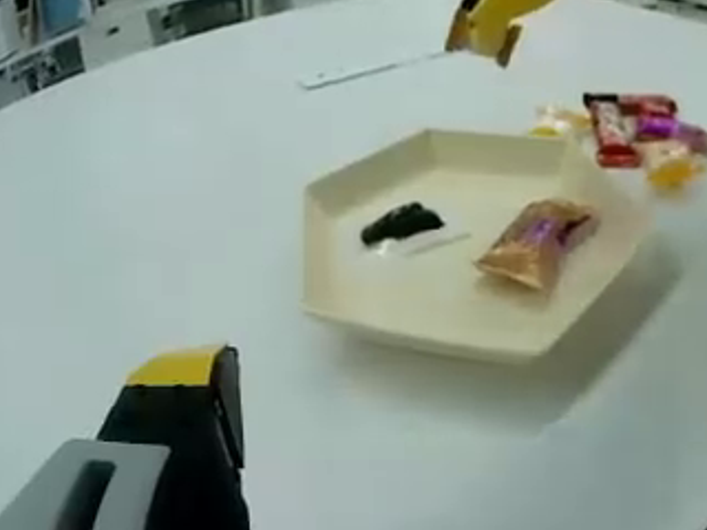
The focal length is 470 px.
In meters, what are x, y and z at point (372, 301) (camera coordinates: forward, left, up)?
(0.266, -0.010, -0.020)

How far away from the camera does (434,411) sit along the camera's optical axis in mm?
212

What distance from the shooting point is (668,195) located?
0.932ft

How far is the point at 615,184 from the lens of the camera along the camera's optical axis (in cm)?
26.1

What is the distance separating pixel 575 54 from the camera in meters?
0.54

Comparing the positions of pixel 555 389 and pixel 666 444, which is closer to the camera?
pixel 666 444

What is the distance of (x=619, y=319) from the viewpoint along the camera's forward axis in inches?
8.74

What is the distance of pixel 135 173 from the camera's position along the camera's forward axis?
46.1 centimetres

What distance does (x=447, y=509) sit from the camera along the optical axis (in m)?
0.17

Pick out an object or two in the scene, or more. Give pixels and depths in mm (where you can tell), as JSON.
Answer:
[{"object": "white table", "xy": [100, 204]}, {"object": "golden-brown packet", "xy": [533, 241], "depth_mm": 247}, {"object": "cream hexagonal tray", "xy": [434, 305], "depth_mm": 255}]

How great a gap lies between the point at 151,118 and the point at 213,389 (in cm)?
58.7

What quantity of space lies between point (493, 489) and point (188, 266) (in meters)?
0.25

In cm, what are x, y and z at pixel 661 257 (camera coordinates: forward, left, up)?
(24.4, -18.7, -0.3)

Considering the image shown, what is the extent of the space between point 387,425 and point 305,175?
245mm

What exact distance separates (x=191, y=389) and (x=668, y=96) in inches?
21.10

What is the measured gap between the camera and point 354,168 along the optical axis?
33.0cm

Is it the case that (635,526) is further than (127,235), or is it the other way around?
(127,235)

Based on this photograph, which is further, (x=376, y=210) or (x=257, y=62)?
(x=257, y=62)
